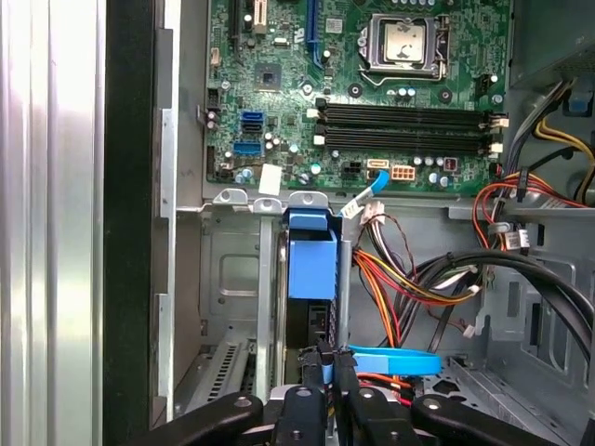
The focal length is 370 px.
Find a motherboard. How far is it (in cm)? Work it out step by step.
Position in the image: (333, 92)
Endpoints: (207, 91), (503, 98)
Apparent size = √((503 - 207)² + (98 - 91)²) = 296 px
Actual size ≈ 24.5 cm
Depth = focal length · actual size / apparent size = 370 · 24.5 / 296 = 30.6 cm
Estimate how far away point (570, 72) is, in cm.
27.9
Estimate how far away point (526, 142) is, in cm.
31.9
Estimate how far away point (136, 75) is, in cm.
14.4
